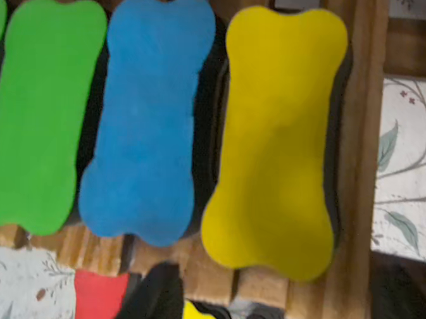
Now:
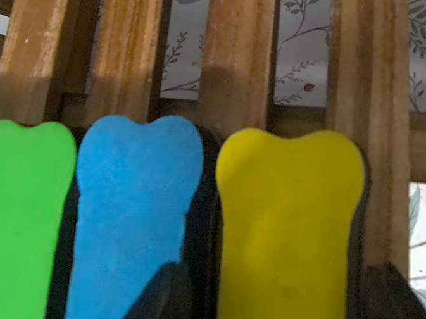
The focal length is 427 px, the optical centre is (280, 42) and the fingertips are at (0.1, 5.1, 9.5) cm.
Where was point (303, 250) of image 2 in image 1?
[293, 99]
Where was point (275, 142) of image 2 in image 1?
[275, 16]
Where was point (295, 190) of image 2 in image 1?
[290, 53]
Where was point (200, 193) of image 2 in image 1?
[211, 56]
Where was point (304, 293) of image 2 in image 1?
[292, 130]
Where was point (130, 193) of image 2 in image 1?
[151, 56]
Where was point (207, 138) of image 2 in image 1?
[218, 19]
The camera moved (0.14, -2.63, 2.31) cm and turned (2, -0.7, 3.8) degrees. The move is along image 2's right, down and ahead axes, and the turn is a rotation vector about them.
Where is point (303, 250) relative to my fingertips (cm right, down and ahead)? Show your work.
Same point in image 1: (293, 99)
Lens distortion: small
Corrected for the turn = (293, 99) rotated by (-2, 0.7, -3.8) degrees = (303, 113)
Shift in y = 113 - 250 = -137 px
Pixels from centre = 113 - 42 = 71 px
Depth = (focal length · move down - pixels from centre · move ahead) / shift = (427 · (-2.63) - 71 · 2.31) / (-137) = (-1123.01 - 164.01) / (-137) = -1287.02 / (-137) = 9.4 cm
Right of the camera ≈ 0.5 cm
Down from the camera ≈ 4.3 cm
Offset = (right, down, depth) - fingertips = (0.5, 4.3, 9.4) - (0.1, 5.1, 9.5) = (0.4, -0.8, -0.1) cm
Between the fingers? yes
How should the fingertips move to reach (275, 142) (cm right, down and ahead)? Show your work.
Same point in image 1: (275, 16)
Lens distortion: small
Corrected for the turn = (275, 16) rotated by (-2, 0.7, -3.8) degrees = (279, 31)
Shift in y = 31 - 142 = -111 px
Pixels from centre = 31 - 42 = -11 px
Depth = (focal length · move down - pixels from centre · move ahead) / shift = (427 · (-2.63) - (-11) · 2.31) / (-111) = (-1123.01 - (-25.41)) / (-111) = -1097.6 / (-111) = 9.9 cm
Right of the camera = (x - centre x) · depth / focal length = (275 - 280) · 9.9 / 427 = -0.1 cm
Down from the camera = (y - centre y) · depth / focal length = (142 - 42) · 9.9 / 427 = 2.3 cm
Offset = (right, down, depth) - fingertips = (-0.1, 2.3, 9.9) - (0.1, 5.1, 9.5) = (-0.2, -2.8, 0.4) cm
Between the fingers? no
